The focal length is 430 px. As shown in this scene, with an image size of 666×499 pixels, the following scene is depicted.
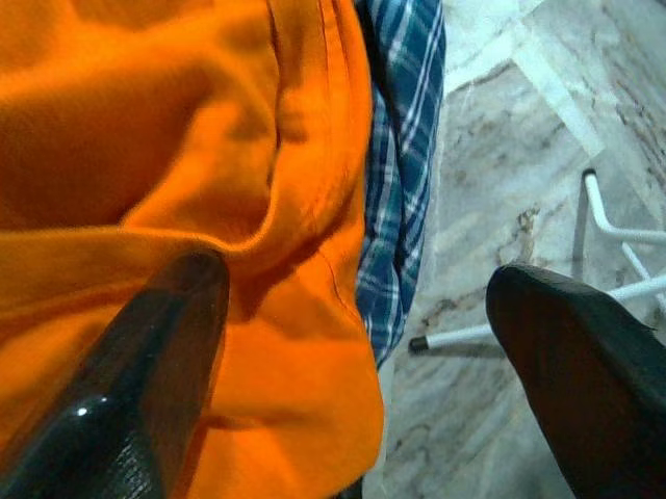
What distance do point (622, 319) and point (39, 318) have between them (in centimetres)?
11.0

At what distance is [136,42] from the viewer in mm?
92

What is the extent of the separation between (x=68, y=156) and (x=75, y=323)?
0.04 metres

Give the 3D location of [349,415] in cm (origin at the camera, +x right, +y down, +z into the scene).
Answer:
(0.4, 4.0, 10.2)

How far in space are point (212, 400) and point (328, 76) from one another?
0.286 feet

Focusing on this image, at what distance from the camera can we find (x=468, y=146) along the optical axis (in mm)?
869

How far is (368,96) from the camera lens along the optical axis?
115 millimetres

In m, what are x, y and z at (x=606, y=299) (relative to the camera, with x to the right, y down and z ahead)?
(0.047, 0.008, 0.072)

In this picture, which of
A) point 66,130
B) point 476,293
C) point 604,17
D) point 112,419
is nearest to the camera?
point 112,419

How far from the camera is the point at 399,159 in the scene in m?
0.12

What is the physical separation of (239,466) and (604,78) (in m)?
1.21

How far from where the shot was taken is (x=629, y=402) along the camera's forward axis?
58 mm

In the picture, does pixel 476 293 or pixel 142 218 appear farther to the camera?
pixel 476 293

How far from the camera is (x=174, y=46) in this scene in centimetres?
9.4

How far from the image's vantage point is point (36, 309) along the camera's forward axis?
0.290 feet

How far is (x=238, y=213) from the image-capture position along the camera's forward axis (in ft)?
0.34

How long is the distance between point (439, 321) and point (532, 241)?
0.27 m

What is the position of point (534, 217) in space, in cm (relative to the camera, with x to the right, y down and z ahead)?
(41.6, -6.8, 87.7)

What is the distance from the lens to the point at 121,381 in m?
0.06

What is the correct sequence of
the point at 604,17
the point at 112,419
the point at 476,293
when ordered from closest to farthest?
the point at 112,419 < the point at 476,293 < the point at 604,17

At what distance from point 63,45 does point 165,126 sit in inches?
0.94

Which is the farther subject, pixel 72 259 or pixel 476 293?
pixel 476 293

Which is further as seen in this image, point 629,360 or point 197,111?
point 197,111
